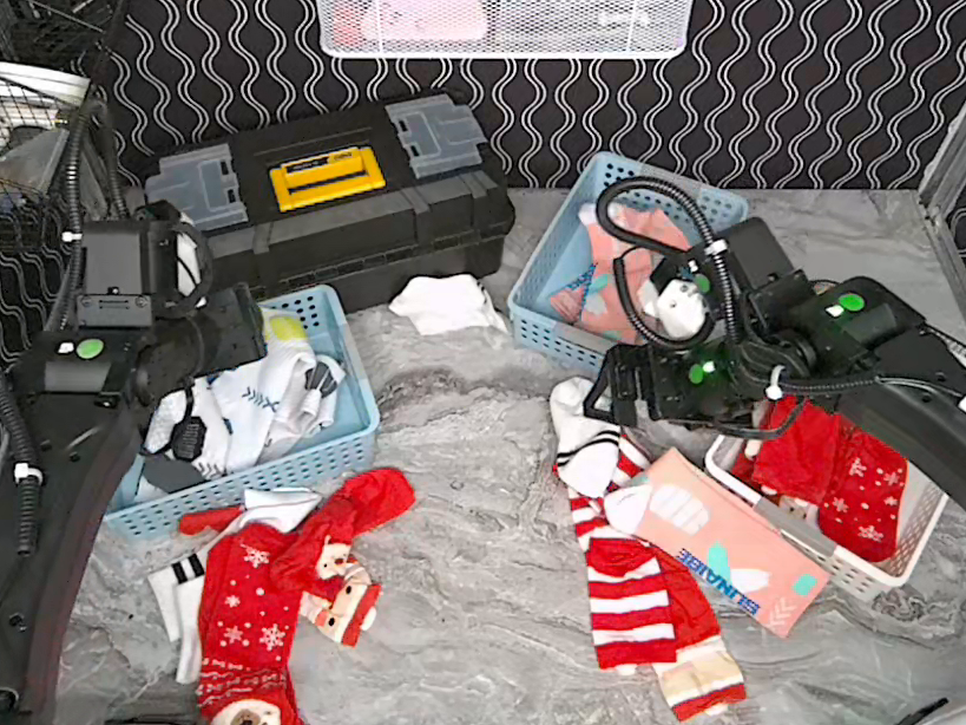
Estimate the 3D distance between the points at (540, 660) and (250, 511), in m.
0.321
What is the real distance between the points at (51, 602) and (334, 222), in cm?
57.4
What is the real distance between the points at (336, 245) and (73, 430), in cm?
50.4
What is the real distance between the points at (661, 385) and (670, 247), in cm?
11.4
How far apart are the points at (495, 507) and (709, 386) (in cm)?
34.1
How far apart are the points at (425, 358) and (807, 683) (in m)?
0.524
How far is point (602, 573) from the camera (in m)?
0.891
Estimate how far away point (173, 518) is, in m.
0.899
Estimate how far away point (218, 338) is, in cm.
71.6
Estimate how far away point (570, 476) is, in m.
0.912
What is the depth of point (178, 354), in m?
0.645
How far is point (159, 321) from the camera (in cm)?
64.9
